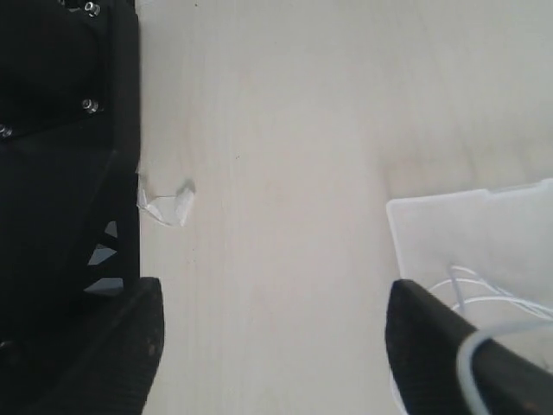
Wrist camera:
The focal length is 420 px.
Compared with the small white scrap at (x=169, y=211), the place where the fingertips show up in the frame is lower.
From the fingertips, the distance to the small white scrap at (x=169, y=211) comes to 162 mm.
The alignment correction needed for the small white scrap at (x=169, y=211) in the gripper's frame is 64 mm left and 33 mm down.
